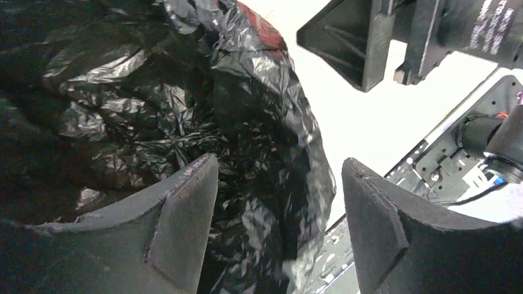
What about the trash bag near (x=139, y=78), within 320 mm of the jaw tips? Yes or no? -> Yes.
